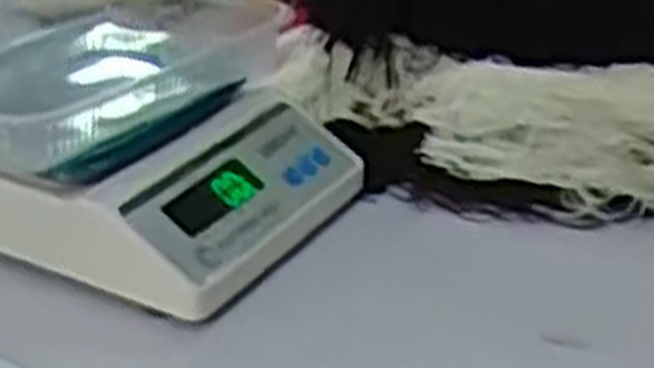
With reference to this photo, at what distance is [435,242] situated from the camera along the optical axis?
791mm

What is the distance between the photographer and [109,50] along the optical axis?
842mm

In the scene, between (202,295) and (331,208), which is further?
(331,208)

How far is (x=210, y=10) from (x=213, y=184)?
150 millimetres

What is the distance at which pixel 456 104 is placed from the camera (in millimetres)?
841

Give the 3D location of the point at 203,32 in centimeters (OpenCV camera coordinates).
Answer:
(-8.4, -10.2, 83.7)

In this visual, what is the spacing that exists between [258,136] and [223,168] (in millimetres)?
34

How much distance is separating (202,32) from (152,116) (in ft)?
0.422

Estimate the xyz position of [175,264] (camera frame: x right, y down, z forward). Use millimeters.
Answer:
(-80, 43, 655)

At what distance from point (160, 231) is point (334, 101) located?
0.879ft

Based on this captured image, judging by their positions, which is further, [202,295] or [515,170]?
[515,170]

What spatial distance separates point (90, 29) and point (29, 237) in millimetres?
208

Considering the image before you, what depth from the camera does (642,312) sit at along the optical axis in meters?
0.794

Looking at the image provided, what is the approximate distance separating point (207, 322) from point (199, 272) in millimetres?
28

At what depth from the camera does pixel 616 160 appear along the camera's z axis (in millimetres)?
810

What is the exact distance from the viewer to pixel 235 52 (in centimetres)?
82.6

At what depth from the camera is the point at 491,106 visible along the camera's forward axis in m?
0.827

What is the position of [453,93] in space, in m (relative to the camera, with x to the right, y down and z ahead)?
(0.086, -0.062, 0.848)

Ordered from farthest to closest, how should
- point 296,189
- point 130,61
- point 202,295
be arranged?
point 130,61, point 296,189, point 202,295

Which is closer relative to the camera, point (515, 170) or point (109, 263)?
point (109, 263)

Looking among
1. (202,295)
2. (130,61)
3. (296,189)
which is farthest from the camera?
(130,61)

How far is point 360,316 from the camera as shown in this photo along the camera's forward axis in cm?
75.0

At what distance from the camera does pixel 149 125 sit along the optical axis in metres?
0.729
